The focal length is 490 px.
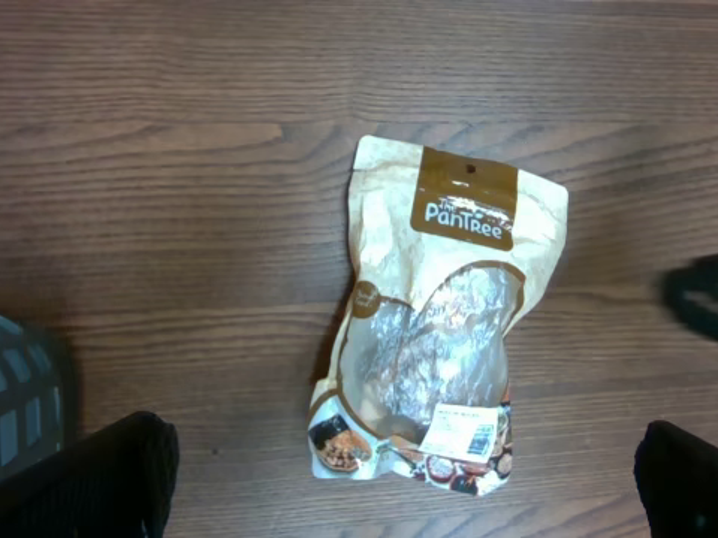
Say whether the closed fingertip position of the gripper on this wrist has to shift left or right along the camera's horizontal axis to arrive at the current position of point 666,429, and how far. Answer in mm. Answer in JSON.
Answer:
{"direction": "right", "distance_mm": 48}

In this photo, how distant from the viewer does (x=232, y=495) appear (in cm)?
33.7

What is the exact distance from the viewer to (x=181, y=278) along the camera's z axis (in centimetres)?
33.2

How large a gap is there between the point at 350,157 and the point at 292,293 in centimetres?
10.2

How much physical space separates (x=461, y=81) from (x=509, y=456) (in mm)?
263

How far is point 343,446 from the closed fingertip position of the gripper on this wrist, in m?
0.222

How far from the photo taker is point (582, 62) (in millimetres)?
345

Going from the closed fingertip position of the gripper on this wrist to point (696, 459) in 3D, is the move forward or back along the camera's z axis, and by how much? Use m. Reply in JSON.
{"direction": "back", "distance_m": 0.022}

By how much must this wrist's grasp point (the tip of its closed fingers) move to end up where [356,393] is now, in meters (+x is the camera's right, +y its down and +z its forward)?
(-0.009, 0.044, 0.210)

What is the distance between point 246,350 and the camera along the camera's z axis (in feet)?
1.101

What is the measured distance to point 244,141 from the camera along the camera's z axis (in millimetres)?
333

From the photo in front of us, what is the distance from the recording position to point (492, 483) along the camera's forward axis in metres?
0.318

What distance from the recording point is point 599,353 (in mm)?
351

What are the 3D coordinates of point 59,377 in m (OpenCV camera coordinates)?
(-0.177, 0.064, 0.303)

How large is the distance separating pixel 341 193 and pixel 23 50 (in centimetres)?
21.7

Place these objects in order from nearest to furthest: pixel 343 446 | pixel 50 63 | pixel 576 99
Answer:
pixel 343 446
pixel 50 63
pixel 576 99

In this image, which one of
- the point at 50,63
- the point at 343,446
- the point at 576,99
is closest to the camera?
the point at 343,446

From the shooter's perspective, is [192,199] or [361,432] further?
[192,199]

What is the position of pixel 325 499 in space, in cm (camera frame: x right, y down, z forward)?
(-2.3, 16.2, 34.1)

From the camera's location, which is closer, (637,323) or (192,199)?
(192,199)

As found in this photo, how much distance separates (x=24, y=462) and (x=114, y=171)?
176 mm

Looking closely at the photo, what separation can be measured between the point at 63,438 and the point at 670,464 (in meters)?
0.331

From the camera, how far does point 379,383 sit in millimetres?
303

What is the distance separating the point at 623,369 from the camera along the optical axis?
1.158ft

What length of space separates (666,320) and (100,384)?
407mm

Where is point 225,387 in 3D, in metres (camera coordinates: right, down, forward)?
(-0.089, 0.080, 0.335)

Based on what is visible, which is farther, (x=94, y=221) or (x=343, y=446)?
(x=94, y=221)
